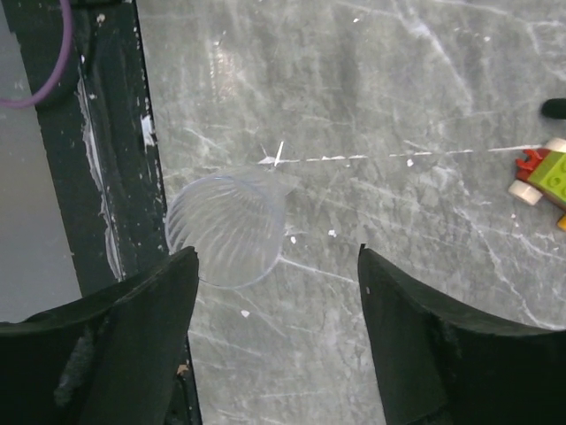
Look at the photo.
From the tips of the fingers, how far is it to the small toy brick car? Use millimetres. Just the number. 279
